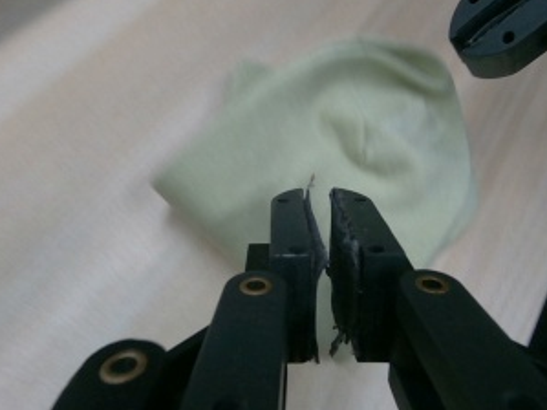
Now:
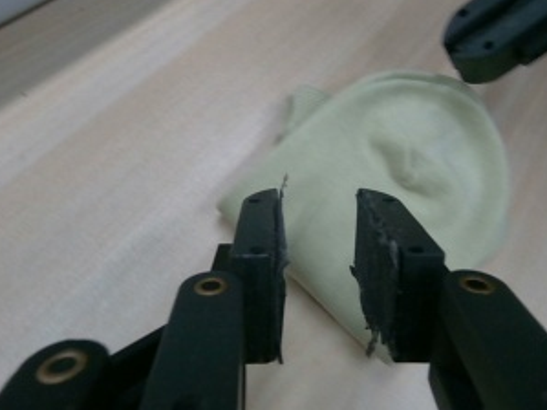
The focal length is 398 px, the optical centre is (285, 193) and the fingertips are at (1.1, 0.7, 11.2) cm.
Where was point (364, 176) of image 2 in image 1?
[316, 156]
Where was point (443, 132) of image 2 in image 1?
[403, 107]
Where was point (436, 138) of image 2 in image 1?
[395, 113]
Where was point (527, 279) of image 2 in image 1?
[501, 257]
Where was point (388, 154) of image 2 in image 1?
[341, 131]
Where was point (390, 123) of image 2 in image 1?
[344, 98]
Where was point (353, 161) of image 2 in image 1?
[304, 140]
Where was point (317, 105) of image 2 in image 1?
[264, 79]
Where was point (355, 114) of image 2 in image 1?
[306, 89]
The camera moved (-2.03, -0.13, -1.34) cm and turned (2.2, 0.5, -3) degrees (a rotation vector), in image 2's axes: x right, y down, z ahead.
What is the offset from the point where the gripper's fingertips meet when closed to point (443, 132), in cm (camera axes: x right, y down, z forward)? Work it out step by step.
In image 1: (403, 107)
Lens distortion: small
With the camera's turn undone = (403, 107) rotated by (-2.2, -0.5, 3) degrees = (402, 129)
Parallax in x = 402 - 443 = -41 px
Pixels from centre = 402 - 285 = 117 px
Depth = (focal length * move right - pixels from centre * move ahead) / parallax = (398 * (-2.03) - 117 * (-1.34)) / (-41) = (-807.94 - (-156.78)) / (-41) = -651.16 / (-41) = 15.9 cm
Right of the camera = (x - centre x) * depth / focal length = (443 - 285) * 15.9 / 398 = 6.3 cm
Down from the camera = (y - centre y) * depth / focal length = (132 - 193) * 15.9 / 398 = -2.4 cm
From the fingertips = (right, down, depth) - fingertips = (6.3, -2.4, 15.9) - (1.1, 0.7, 11.2) = (5.2, -3.1, 4.7) cm
Between the fingers? no
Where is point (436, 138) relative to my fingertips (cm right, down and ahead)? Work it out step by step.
In image 1: (395, 113)
Lens distortion: small
With the camera's turn undone = (395, 113) rotated by (-2.2, -0.5, 3) degrees = (394, 135)
Parallax in x = 394 - 436 = -42 px
Pixels from centre = 394 - 285 = 109 px
Depth = (focal length * move right - pixels from centre * move ahead) / parallax = (398 * (-2.03) - 109 * (-1.34)) / (-42) = (-807.94 - (-146.06)) / (-42) = -661.88 / (-42) = 15.8 cm
Right of the camera = (x - centre x) * depth / focal length = (436 - 285) * 15.8 / 398 = 6.0 cm
Down from the camera = (y - centre y) * depth / focal length = (138 - 193) * 15.8 / 398 = -2.2 cm
From the fingertips = (right, down, depth) - fingertips = (6.0, -2.2, 15.8) - (1.1, 0.7, 11.2) = (4.9, -2.9, 4.6) cm
Between the fingers? no
